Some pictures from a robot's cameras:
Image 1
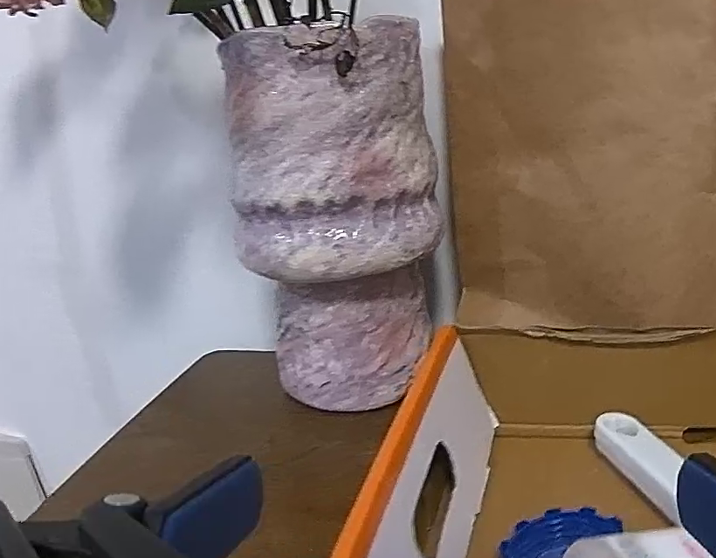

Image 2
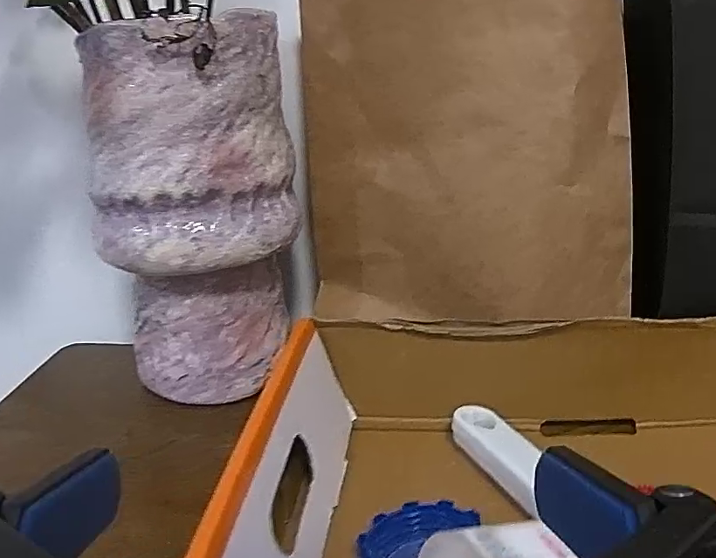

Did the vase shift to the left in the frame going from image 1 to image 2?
yes

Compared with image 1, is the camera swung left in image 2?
no

